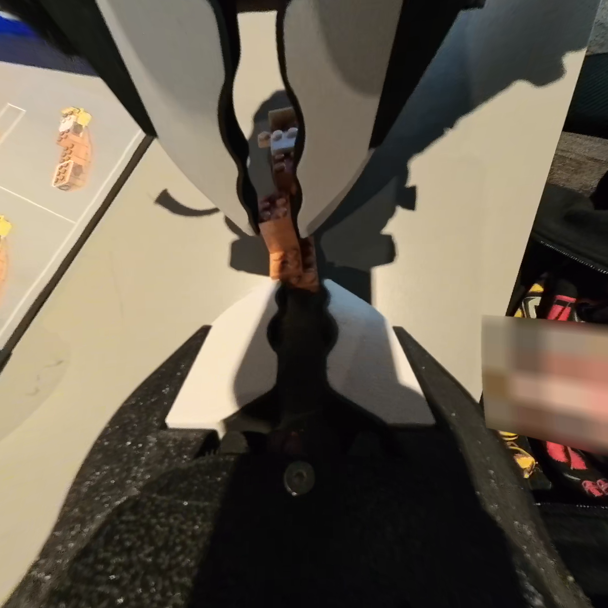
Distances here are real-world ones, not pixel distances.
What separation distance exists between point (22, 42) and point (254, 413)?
0.361 m

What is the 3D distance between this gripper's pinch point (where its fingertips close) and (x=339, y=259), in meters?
0.028

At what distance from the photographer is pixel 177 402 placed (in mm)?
67

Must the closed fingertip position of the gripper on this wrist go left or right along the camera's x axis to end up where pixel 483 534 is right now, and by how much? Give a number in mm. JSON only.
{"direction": "right", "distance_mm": 30}

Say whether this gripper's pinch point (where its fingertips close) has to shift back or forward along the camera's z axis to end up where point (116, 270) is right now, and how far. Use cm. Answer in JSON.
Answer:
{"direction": "forward", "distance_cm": 1.9}

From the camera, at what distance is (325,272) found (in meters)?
0.150

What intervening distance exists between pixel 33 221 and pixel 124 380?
0.128 metres

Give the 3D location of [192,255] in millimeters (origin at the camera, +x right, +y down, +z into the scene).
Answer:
(-70, -30, 159)

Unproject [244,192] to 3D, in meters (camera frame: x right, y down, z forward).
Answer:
(-0.024, -0.045, 0.102)

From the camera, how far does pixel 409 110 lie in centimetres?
16.8

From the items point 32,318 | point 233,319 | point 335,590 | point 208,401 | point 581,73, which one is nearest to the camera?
point 335,590

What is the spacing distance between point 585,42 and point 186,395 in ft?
1.004

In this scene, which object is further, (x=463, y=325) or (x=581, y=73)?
(x=581, y=73)

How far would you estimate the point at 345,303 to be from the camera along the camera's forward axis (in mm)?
106

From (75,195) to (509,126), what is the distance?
0.934 ft

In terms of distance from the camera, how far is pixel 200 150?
8.4cm

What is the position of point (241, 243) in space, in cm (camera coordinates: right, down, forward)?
(-3.9, -3.7, 15.8)

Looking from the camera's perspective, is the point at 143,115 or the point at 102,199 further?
the point at 102,199

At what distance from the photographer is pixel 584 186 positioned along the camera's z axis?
0.938 m

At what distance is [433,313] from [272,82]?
193 millimetres

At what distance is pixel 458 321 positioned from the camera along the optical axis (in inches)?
5.43

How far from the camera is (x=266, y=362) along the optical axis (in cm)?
7.9

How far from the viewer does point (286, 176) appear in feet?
0.411

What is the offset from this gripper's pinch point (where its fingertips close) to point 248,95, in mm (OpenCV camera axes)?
(-39, -138, 39)

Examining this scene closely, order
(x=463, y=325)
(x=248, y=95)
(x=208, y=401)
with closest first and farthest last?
(x=208, y=401) → (x=463, y=325) → (x=248, y=95)

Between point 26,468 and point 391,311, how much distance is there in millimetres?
219

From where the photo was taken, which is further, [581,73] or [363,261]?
[581,73]
